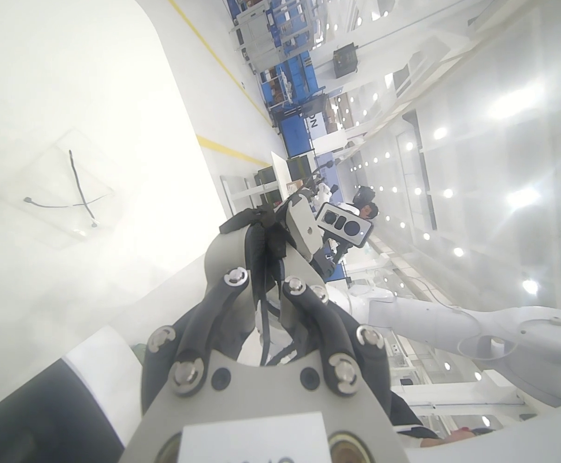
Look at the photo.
Guess how far the surface at (x=344, y=5) is from the lens. Report lengths in metres. Estimated at 4.931 m.
How far is the surface at (x=140, y=261) from where the picture was taken, in metres? I'd say 0.313 m.
Please report the distance between the lens and the surface at (x=344, y=367). Report lengths in metres. Roughly 0.060 m from the viewpoint.
Tell me the distance between the camera and the surface at (x=296, y=169). Report lengths in metres. Maybe 3.014 m.
Depth of the surface at (x=484, y=322) from the viewer, in metres? Depth: 0.378 m.
the depth at the surface at (x=505, y=221), in metres? Around 3.681 m.
